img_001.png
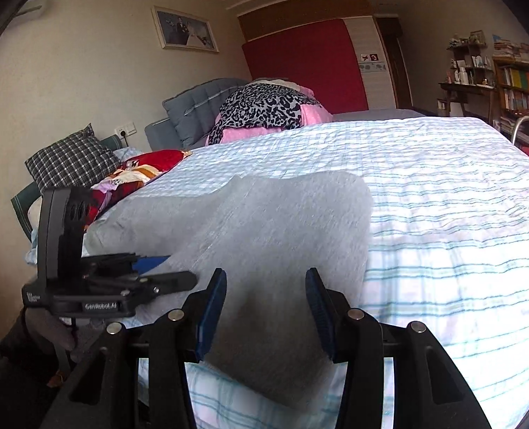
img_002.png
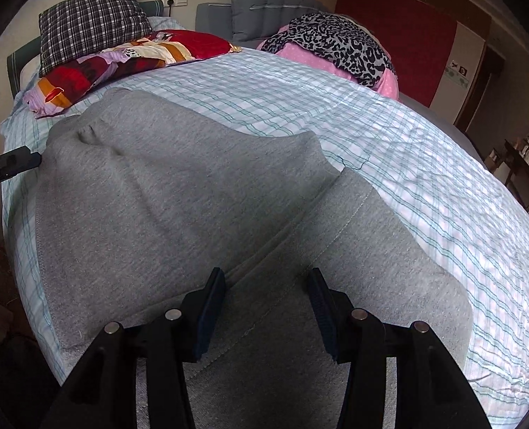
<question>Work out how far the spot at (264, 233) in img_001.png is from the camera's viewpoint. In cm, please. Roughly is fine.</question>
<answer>About 21 cm from the camera.</answer>
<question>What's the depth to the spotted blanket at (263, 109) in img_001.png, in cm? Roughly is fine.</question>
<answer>Depth: 113 cm.</answer>
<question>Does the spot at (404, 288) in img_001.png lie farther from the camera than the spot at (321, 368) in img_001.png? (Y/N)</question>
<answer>Y</answer>
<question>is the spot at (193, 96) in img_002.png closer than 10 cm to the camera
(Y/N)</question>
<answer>N</answer>
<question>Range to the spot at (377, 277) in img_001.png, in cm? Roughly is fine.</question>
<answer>15 cm or so.</answer>
